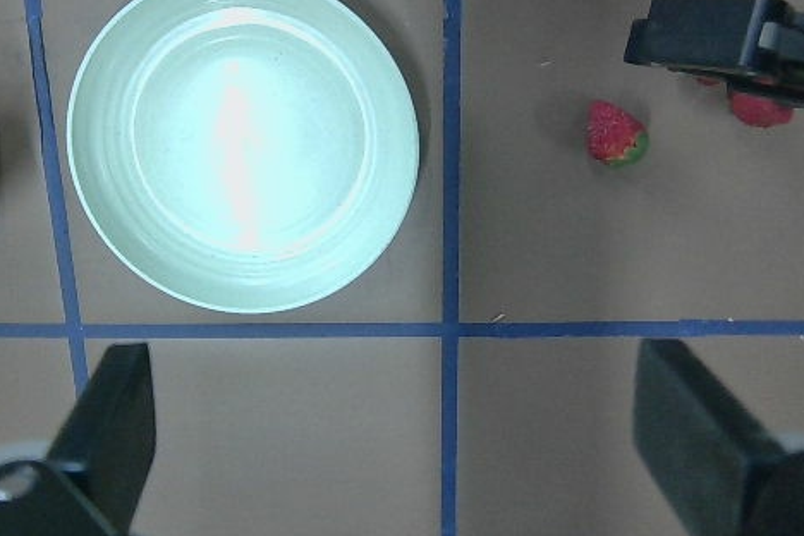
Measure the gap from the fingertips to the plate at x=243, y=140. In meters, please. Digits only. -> 0.316
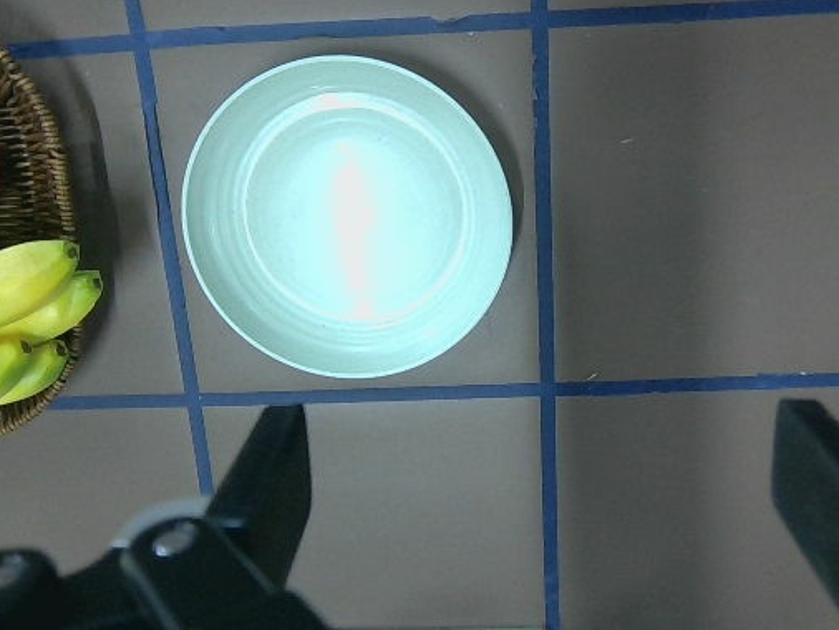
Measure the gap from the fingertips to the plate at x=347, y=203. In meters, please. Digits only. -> 0.336
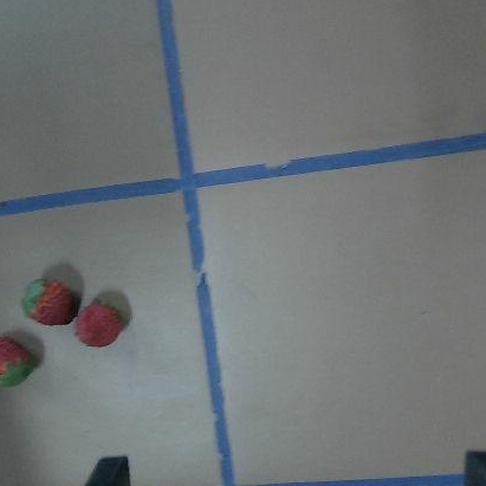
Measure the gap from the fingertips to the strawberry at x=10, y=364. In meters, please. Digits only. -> 0.299
